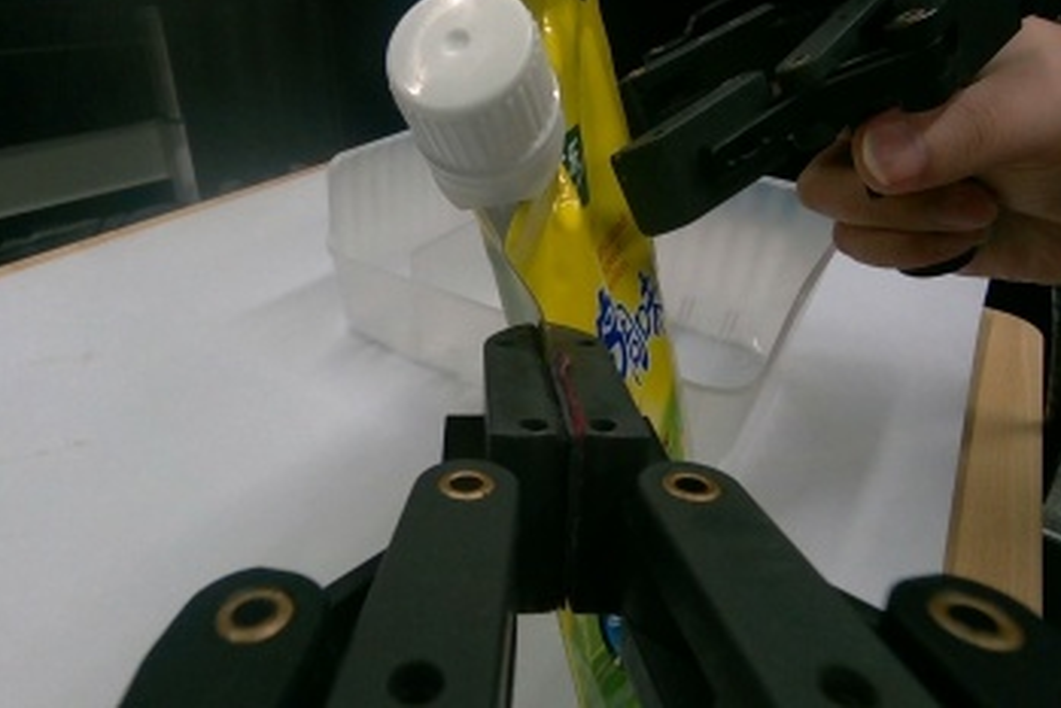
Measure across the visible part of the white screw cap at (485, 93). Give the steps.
Actual size ≈ 2.2 cm
Endpoints: (408, 121), (551, 71)
Size in the image = √((551 - 408)² + (121 - 71)²) = 151 px
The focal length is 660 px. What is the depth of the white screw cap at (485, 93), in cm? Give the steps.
Distance from the camera = focal length · actual size / size in the image = 660 · 2.2 / 151 = 9.6 cm
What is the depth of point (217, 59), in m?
1.66
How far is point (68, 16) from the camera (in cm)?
140.0
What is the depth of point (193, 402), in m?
0.31
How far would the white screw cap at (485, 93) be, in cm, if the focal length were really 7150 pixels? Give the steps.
Distance from the camera = focal length · actual size / size in the image = 7150 · 2.2 / 151 = 104.2 cm
